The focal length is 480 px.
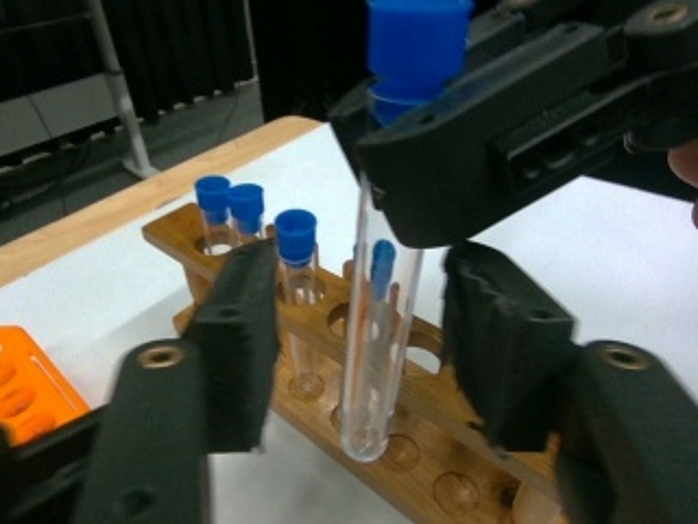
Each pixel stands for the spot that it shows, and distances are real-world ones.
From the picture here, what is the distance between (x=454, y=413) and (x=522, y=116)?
0.11 m

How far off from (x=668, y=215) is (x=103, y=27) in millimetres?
1675

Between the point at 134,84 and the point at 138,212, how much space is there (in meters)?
1.98

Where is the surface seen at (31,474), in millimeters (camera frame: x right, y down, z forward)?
(-42, 28, 60)

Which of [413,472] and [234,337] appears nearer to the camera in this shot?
[234,337]

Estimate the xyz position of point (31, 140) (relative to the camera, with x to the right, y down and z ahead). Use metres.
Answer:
(-1.052, -0.402, 1.496)

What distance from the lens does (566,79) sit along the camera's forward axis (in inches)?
3.03

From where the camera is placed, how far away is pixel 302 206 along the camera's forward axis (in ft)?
1.41

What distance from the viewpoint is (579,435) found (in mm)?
68

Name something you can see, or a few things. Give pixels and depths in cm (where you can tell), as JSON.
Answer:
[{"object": "test tube", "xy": [382, 317], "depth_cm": 11.0}, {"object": "wooden rack", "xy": [422, 420]}]

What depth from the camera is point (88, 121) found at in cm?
162.4

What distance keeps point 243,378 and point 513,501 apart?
0.532 feet

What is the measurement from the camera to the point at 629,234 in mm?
387

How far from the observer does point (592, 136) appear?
0.08 meters

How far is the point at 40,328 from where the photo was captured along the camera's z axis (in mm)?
312

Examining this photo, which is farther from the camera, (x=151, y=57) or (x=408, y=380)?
(x=151, y=57)

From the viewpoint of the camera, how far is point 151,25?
6.806 feet
